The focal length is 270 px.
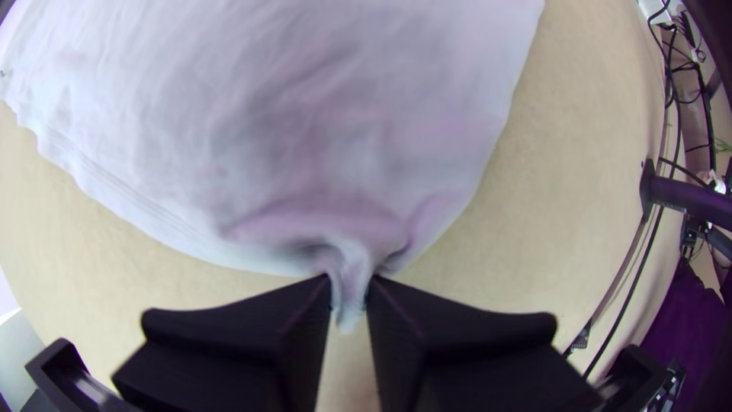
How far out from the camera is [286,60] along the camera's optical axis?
3.64 inches

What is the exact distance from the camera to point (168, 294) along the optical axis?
0.111 metres

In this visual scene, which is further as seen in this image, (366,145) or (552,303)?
(552,303)

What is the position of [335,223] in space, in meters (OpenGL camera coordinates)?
(-0.005, -0.006, -0.105)

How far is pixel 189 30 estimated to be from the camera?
8.5 cm

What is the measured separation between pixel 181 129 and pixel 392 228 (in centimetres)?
10.2

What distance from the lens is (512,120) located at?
4.17 inches

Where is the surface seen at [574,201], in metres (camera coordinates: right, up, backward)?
(0.139, 0.005, -0.119)

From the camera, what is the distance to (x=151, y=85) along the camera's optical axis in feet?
0.292

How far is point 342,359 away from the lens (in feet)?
0.413

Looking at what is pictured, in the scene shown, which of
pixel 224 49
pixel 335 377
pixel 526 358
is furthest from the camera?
pixel 335 377

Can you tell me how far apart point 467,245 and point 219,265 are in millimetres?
117

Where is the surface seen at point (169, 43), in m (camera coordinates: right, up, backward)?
(-0.086, 0.079, -0.085)

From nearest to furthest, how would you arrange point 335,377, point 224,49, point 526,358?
point 526,358
point 224,49
point 335,377

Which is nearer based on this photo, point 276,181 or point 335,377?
point 276,181

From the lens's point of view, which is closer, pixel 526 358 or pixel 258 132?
pixel 526 358

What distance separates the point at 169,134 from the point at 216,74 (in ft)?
0.112

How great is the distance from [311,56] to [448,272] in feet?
0.378

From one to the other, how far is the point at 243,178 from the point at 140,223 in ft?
0.208

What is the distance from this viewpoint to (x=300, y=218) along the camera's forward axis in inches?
4.11

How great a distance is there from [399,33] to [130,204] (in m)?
0.149

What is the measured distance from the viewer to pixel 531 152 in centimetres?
11.0

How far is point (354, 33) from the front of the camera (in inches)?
3.65
